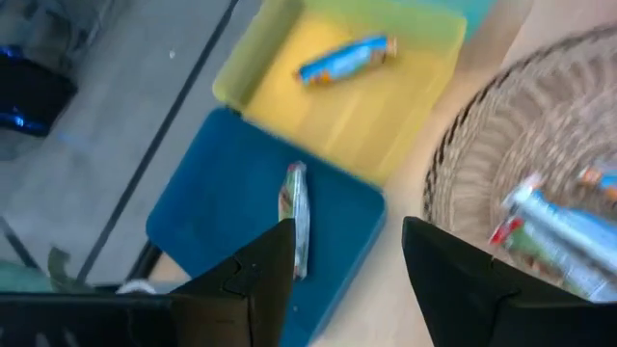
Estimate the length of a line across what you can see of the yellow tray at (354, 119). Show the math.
True span ≈ 25.4 cm
Edges: (254, 18), (430, 107)
Span in the image = √((430 − 254)² + (107 − 18)²) = 197 px
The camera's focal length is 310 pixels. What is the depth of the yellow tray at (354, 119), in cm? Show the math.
Distance = focal length × true span ÷ span in the image = 310 × 25.4 ÷ 197 = 40.0 cm
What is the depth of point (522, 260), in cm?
27.8
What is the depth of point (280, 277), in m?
0.08
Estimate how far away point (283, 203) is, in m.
0.36
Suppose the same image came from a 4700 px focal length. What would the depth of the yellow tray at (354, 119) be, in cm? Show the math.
Distance = focal length × true span ÷ span in the image = 4700 × 25.4 ÷ 197 = 606.0 cm
